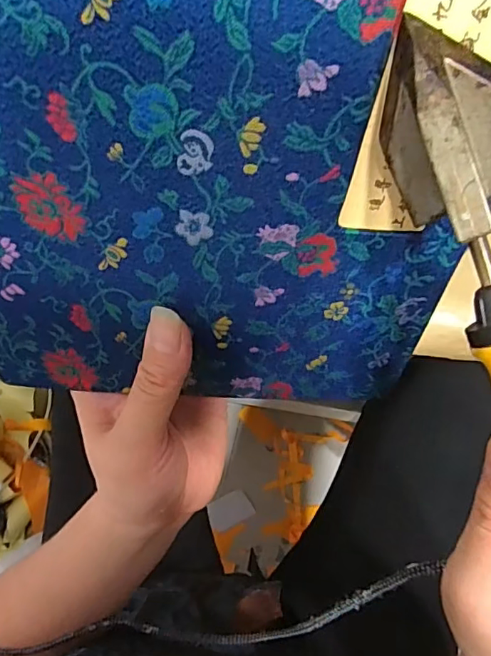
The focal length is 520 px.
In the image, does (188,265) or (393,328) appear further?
(393,328)

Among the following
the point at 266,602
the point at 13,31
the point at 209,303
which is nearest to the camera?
the point at 13,31

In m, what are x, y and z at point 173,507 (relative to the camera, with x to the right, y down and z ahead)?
(-0.035, 0.087, 0.234)

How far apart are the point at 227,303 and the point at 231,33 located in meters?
0.087

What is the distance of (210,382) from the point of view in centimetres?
23.0

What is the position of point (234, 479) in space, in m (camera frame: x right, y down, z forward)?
(-0.025, 0.332, 1.069)

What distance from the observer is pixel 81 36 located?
14.8cm

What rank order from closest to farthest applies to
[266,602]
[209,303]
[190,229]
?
[190,229]
[209,303]
[266,602]

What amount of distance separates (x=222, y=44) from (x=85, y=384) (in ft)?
0.461

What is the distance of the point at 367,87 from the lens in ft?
0.532

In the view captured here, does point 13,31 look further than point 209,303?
No

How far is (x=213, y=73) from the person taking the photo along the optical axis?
0.156 m

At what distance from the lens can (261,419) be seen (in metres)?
1.097

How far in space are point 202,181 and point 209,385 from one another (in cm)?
9.2

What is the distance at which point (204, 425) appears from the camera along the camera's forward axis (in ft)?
0.836

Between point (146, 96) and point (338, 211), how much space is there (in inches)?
2.82

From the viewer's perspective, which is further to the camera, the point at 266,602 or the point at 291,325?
the point at 266,602

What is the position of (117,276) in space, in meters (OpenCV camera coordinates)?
(-0.048, -0.017, 0.194)

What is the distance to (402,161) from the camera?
0.170m

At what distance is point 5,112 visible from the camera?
157 millimetres

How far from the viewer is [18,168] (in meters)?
0.167
